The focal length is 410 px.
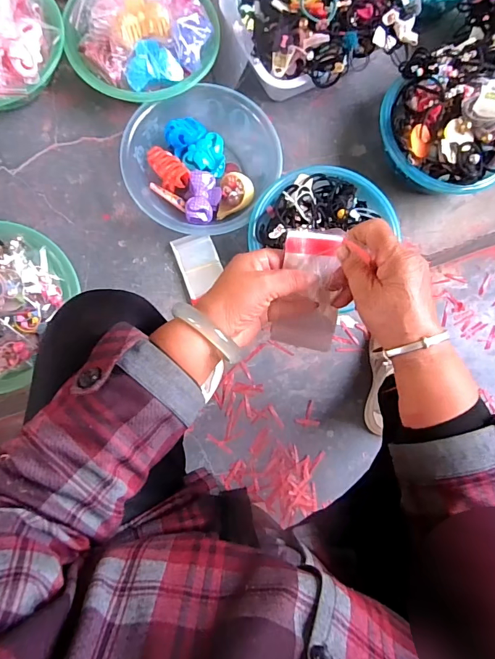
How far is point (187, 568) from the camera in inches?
10.52

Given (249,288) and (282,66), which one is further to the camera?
(282,66)

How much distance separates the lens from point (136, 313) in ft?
1.348

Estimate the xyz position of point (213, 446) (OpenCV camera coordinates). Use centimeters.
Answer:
(-6.7, 23.2, 80.5)

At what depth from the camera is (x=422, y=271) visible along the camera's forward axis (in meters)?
0.326

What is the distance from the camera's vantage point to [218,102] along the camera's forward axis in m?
0.654

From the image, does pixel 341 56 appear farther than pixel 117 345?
Yes

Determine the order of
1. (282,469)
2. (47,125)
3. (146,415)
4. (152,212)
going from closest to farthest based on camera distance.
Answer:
(146,415) < (152,212) < (47,125) < (282,469)

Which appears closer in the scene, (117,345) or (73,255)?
(117,345)

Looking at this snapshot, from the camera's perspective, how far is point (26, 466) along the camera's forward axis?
29.3 centimetres

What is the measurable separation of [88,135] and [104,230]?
16.3cm

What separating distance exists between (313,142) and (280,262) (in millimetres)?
436

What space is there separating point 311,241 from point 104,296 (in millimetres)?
214

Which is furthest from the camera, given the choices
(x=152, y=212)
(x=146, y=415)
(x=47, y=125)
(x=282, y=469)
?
(x=282, y=469)

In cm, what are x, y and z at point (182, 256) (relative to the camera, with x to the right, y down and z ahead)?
(-10.5, -11.8, 65.4)

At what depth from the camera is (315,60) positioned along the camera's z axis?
2.051ft

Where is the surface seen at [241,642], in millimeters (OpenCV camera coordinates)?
(-3, 163, 212)

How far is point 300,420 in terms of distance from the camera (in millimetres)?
825

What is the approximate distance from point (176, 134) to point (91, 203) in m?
0.178

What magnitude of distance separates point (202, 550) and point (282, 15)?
710 mm

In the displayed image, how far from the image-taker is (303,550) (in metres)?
0.344

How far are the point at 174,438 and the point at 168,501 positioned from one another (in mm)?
113

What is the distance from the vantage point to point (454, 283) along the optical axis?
89.3 centimetres
